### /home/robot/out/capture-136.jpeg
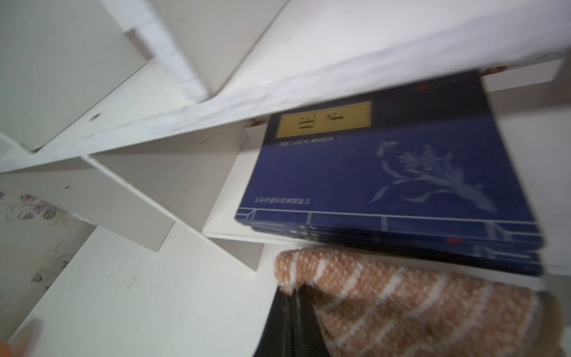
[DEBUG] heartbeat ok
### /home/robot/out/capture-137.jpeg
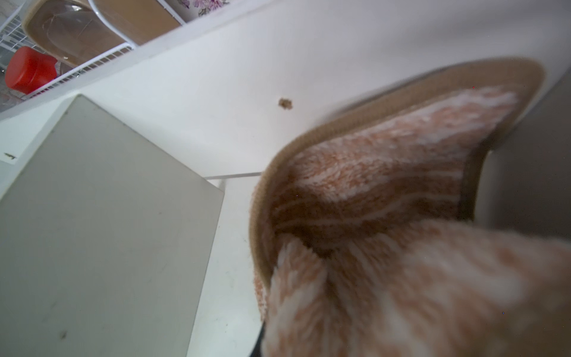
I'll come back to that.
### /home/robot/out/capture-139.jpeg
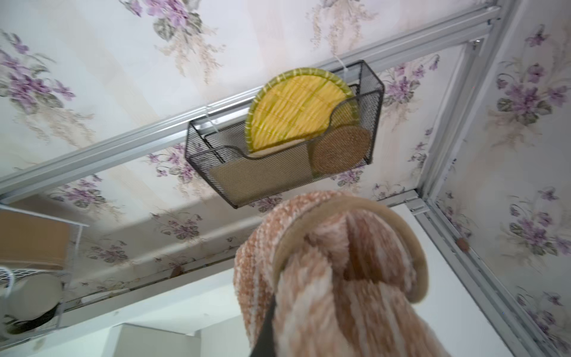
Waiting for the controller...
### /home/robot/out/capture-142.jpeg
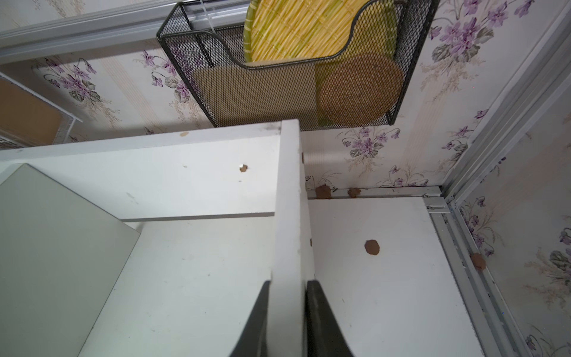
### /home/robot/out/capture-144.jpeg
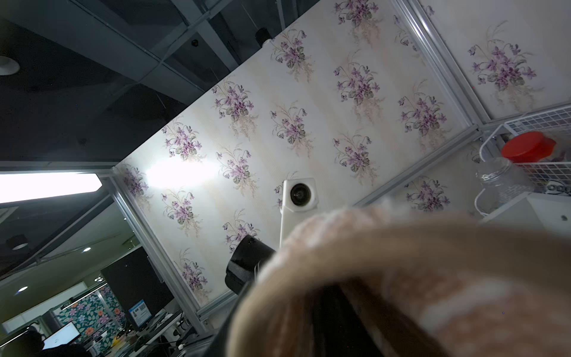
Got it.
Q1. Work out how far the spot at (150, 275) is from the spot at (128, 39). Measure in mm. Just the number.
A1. 1958

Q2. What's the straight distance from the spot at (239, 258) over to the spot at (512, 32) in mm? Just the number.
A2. 660

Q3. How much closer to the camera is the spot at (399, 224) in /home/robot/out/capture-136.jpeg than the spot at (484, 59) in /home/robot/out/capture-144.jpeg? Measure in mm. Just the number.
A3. 361

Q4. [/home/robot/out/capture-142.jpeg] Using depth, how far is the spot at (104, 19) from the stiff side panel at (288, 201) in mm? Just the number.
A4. 358

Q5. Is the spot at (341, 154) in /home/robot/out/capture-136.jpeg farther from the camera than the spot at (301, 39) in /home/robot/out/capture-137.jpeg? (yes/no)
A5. yes

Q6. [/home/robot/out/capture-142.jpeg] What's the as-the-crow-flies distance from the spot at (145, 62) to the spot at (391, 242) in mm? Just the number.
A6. 562

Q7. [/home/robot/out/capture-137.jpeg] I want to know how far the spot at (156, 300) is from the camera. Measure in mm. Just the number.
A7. 123

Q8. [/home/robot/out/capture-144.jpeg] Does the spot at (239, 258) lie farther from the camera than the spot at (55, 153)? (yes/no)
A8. no

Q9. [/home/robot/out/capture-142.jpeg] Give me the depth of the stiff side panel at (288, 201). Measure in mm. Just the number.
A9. 85

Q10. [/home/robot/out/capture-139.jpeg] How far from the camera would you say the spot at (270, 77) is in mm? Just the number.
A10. 321

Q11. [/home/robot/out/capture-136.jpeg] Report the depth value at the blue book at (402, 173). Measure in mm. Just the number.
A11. 137

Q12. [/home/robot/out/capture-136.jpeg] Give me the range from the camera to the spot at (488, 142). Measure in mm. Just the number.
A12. 126

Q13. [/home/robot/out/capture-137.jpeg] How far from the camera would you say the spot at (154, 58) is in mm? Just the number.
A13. 78

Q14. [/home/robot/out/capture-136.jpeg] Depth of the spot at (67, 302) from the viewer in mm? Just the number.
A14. 424

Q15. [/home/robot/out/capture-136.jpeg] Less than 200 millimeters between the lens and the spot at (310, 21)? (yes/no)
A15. yes

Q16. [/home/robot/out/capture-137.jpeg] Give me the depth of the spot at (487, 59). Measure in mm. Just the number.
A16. 65

